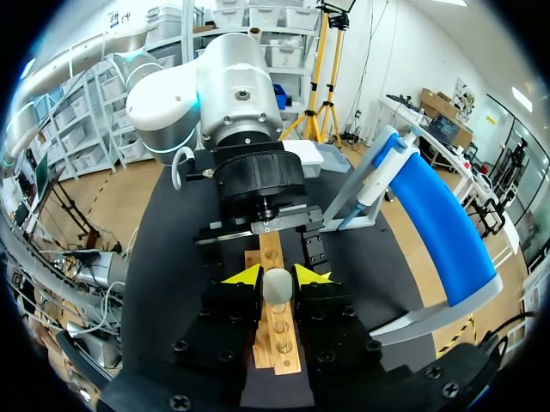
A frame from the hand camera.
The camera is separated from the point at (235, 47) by 16.2 cm.
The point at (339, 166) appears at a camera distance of 54.8 cm.
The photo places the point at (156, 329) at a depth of 23.0 cm.
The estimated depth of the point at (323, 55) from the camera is 157.7 cm.
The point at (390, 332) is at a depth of 18.0 cm.
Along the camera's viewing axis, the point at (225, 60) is 15.8 cm out.
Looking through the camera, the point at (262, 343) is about 23.7 cm away.
